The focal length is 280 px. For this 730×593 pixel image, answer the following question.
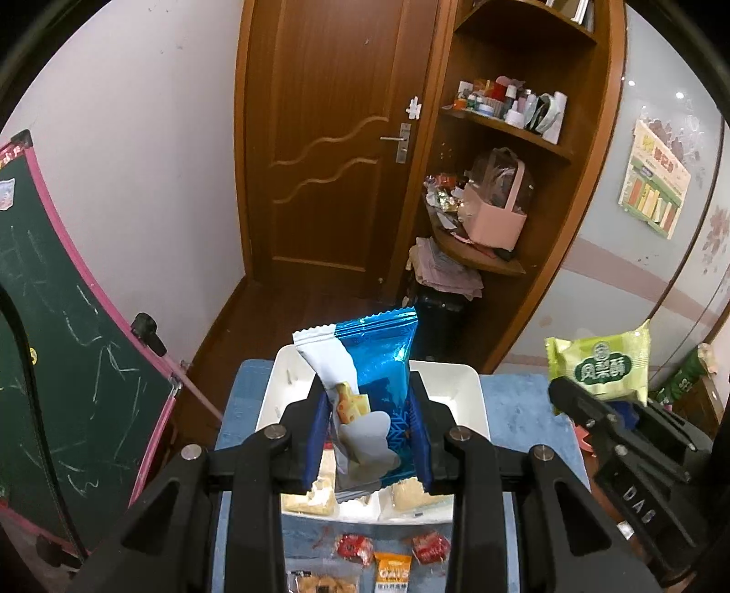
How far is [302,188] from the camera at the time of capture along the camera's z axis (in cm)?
126.6

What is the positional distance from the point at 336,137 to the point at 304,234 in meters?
0.548

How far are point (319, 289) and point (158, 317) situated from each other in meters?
0.986

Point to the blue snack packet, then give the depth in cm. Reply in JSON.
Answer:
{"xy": [372, 392], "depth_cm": 10.3}

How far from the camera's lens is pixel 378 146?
43.36 inches

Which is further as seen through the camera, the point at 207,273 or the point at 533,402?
the point at 207,273

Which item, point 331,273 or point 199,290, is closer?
point 199,290

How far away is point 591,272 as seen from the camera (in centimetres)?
69.4

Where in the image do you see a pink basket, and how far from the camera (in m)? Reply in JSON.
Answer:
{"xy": [495, 219], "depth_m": 0.794}

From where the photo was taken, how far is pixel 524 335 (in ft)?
2.979

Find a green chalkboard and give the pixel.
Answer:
(54, 347)

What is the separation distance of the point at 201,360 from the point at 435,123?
151.4cm

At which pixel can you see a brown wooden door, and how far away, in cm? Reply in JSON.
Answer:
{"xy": [332, 151], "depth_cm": 113.1}

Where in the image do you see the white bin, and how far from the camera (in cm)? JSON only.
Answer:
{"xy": [461, 388], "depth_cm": 44.6}

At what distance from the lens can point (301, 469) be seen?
0.066 meters

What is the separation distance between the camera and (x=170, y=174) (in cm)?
72.9

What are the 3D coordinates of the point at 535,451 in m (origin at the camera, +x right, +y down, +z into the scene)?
(0.051, 0.042, 0.063)

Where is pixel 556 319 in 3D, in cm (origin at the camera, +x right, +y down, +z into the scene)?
(70.8, 3.7, 84.7)

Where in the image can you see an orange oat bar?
[393, 570]

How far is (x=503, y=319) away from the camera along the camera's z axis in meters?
0.919

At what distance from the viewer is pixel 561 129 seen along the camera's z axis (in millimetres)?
541

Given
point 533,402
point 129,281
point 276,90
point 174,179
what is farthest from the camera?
point 276,90

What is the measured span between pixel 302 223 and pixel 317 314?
0.509 m
